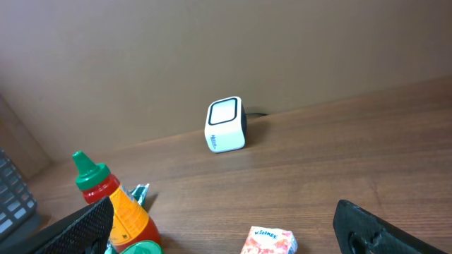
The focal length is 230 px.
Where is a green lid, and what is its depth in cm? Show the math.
Position in the image: (94, 172)
Edge pixels: (76, 152), (97, 184)
Size in the image = √((97 - 76)² + (184 - 152)²) = 38 px
Real size ≈ 4.8 cm
Distance = focal length × real size / size in the image = 230 × 4.8 / 38 = 29.1 cm
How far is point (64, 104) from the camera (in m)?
0.80
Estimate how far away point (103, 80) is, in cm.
70.9
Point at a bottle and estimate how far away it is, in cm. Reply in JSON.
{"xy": [134, 228], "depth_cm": 30.9}
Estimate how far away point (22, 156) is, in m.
0.88
